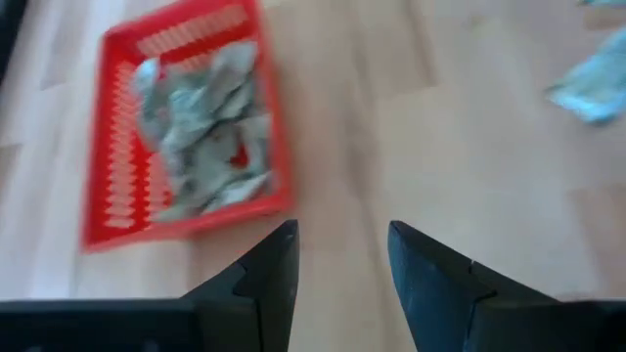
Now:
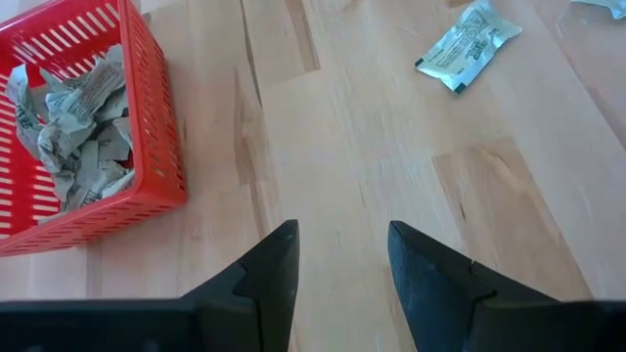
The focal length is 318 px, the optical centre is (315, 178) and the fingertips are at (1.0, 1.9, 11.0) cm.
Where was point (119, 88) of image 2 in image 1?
[236, 88]
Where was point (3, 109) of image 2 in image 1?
[122, 100]
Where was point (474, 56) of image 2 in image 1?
[621, 88]
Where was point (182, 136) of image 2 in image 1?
[290, 139]
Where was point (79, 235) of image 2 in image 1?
[196, 231]
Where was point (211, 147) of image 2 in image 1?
[320, 153]
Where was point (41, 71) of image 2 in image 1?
[165, 67]
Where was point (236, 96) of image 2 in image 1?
[347, 104]
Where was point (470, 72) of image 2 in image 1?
[613, 105]
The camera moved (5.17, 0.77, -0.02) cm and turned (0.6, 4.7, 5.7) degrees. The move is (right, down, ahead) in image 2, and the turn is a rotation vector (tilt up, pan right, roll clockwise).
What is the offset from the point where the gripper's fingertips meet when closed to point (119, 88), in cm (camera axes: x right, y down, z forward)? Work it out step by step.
In image 1: (236, 88)
Lens distortion: small
Without the rotation = (236, 88) rotated by (-0.6, -4.7, -5.7) degrees = (199, 99)
Shift in x = 199 - 119 = 80 px
Pixels from centre = 199 - 315 = -116 px
Depth = (focal length × move right - pixels from centre × move ahead) / shift = (318 × 5.17 - (-116) × (-0.02)) / 80 = (1644.06 - 2.32) / 80 = 1641.74 / 80 = 20.5 cm
Right of the camera ≈ -12.8 cm
Down from the camera ≈ -5.9 cm
From the fingertips = (right, down, depth) - fingertips = (-12.8, -5.9, 20.5) - (1.0, 1.9, 11.0) = (-13.8, -7.8, 9.5) cm
Between the fingers? no
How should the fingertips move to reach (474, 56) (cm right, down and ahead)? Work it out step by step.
In image 1: (621, 88)
Lens distortion: small
Without the rotation = (621, 88) rotated by (-0.6, -4.7, -5.7) degrees = (564, 71)
Shift in x = 564 - 474 = 90 px
Pixels from centre = 564 - 315 = 249 px
Depth = (focal length × move right - pixels from centre × move ahead) / shift = (318 × 5.17 - 249 × (-0.02)) / 90 = (1644.06 - (-4.98)) / 90 = 1649.04 / 90 = 18.3 cm
Right of the camera ≈ 9.3 cm
Down from the camera ≈ -7.1 cm
From the fingertips = (right, down, depth) - fingertips = (9.3, -7.1, 18.3) - (1.0, 1.9, 11.0) = (8.3, -9.0, 7.3) cm
Between the fingers? no
